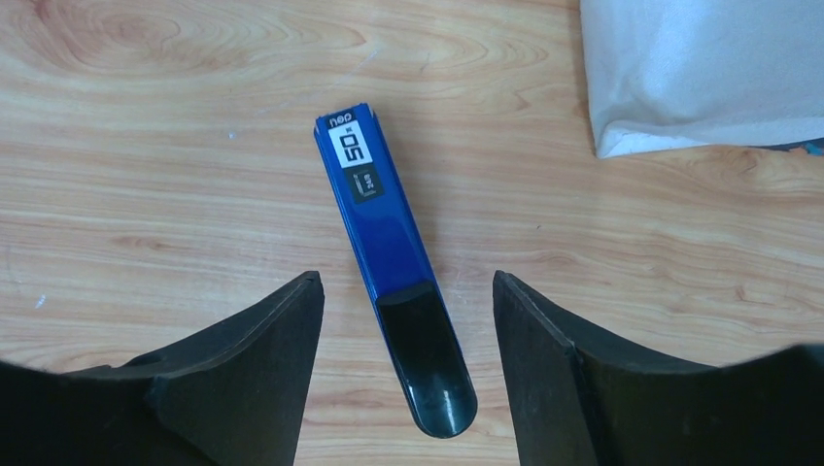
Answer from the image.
How much length does the stapler have (inches)? 5.6 inches
If I drew a straight line from the stapler located at (387,233) to the table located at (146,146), how long would it be (inches)? 5.1 inches
how far away is the table from the camera in this shot
Give it in inches. 7.9 inches
Width across the stapler, please. Give it in inches. 1.1 inches
